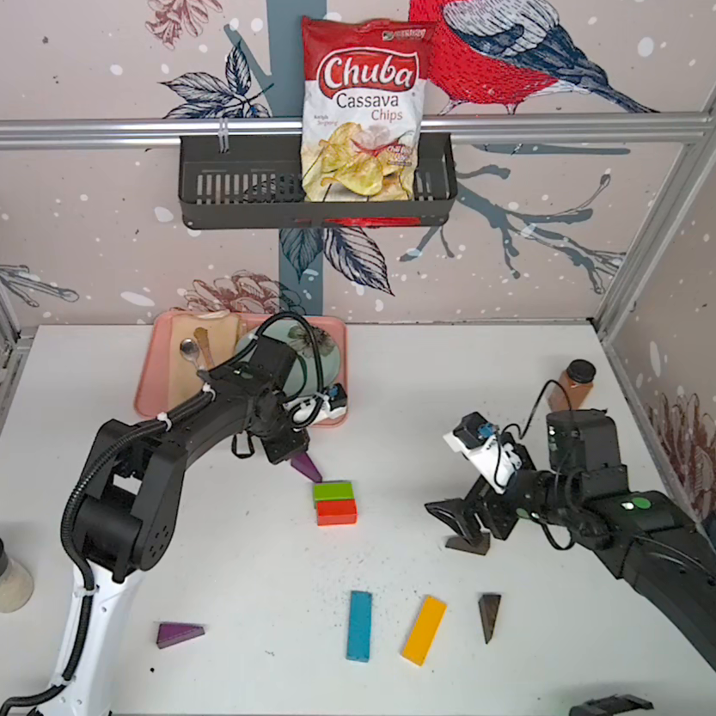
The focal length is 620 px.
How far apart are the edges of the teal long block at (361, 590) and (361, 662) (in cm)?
9.4
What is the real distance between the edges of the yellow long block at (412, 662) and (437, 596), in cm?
9.7
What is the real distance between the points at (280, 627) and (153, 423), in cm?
40.1
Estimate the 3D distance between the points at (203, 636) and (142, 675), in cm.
9.2
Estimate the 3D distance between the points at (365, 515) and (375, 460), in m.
0.108
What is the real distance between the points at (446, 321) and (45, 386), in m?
0.790
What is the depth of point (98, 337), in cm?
123.0
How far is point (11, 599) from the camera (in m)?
0.864
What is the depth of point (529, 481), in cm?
70.1
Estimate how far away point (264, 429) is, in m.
0.885
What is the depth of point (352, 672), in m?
0.827
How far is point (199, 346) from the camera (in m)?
1.192
